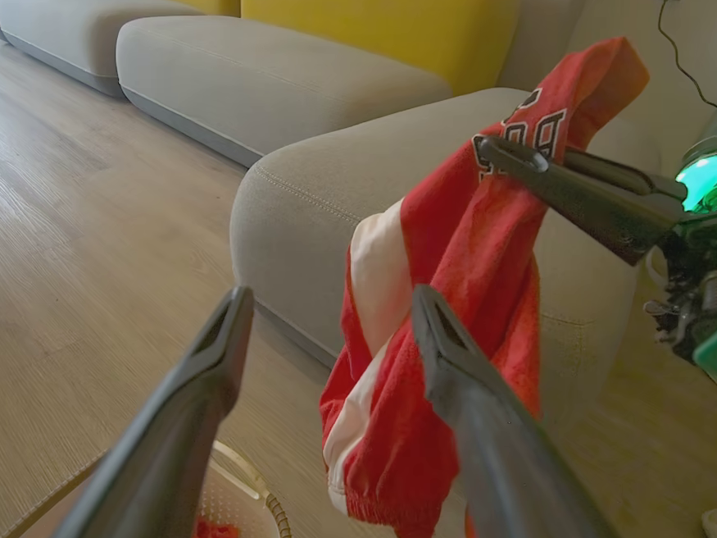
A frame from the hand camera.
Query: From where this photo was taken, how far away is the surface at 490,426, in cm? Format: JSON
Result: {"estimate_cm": 7}
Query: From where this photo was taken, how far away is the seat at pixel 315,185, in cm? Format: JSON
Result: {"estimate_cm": 56}
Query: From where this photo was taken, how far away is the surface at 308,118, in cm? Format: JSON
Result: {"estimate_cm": 98}
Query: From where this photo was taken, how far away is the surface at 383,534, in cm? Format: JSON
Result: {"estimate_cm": 55}
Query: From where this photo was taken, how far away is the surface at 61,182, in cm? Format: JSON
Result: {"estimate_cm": 107}
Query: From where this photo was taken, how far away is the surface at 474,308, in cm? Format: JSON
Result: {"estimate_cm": 16}
